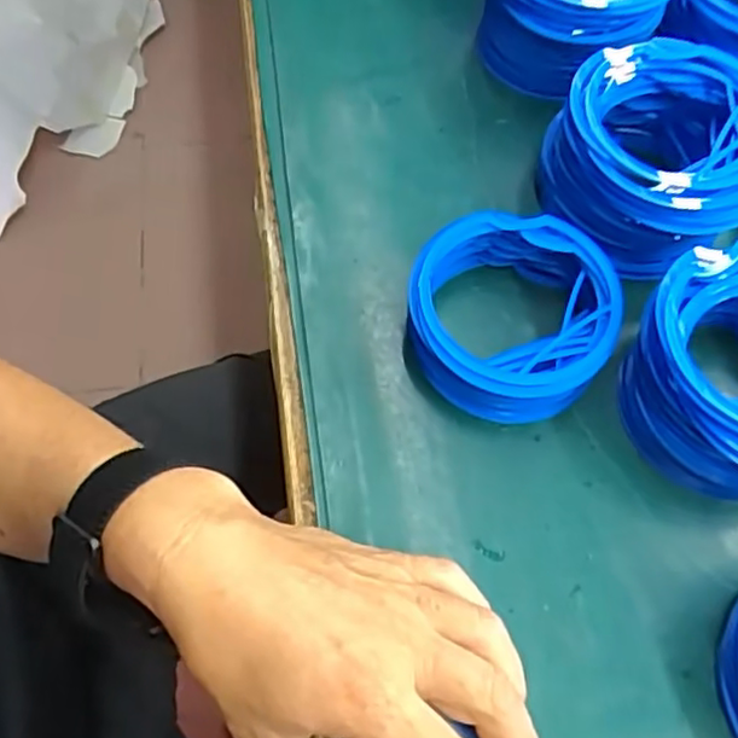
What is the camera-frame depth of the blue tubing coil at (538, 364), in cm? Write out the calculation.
Edges: (407, 318), (623, 318)
Physical size parallel to the image plane ≈ 10.7 cm
Size in the image = 623 - 407 = 216 px
Focal length ≈ 740 px
Distance from the camera = focal length * physical size / size in the image = 740 * 10.7 / 216 = 36.7 cm
